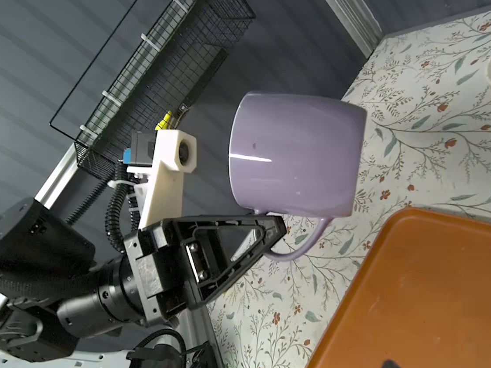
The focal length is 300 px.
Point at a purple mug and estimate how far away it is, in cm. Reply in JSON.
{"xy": [295, 151], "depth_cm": 18.6}
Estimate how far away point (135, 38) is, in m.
0.568
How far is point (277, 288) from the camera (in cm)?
51.2
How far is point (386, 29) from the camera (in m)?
0.718
